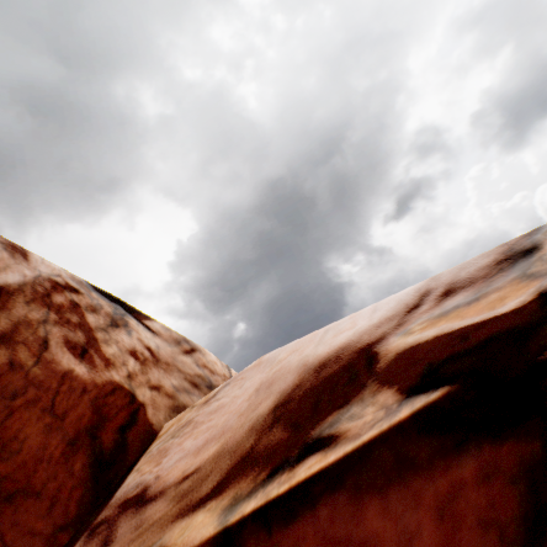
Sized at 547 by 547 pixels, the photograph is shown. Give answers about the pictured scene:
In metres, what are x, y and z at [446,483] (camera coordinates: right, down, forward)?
(1.02, 1.25, 2.40)

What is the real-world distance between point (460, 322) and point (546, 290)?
2.11 ft

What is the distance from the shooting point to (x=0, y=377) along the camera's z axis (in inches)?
206

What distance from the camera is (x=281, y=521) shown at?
2.75 m

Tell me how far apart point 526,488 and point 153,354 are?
696cm

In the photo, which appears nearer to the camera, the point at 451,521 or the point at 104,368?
the point at 451,521

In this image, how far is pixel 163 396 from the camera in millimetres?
7191

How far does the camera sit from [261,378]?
18.6 ft

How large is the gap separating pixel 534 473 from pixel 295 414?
6.99ft

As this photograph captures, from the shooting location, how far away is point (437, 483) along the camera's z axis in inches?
95.5

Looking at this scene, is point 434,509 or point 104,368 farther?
point 104,368

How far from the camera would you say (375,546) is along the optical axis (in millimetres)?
2413

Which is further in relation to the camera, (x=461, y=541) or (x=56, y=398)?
(x=56, y=398)

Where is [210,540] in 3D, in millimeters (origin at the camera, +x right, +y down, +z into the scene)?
(-487, 2015, 2942)

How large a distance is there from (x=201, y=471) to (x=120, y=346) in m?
3.74

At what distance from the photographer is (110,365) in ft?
22.4

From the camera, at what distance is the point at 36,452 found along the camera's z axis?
5233 mm

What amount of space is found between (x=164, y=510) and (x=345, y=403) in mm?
2418

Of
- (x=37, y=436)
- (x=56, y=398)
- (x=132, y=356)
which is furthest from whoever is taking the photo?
(x=132, y=356)

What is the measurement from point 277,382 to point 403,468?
265 centimetres

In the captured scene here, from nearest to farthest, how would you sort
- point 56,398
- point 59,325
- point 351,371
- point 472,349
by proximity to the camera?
point 472,349
point 351,371
point 56,398
point 59,325

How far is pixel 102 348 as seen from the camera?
7.05 metres

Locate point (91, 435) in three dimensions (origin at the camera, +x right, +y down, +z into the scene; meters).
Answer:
(-2.79, 2.49, 5.87)
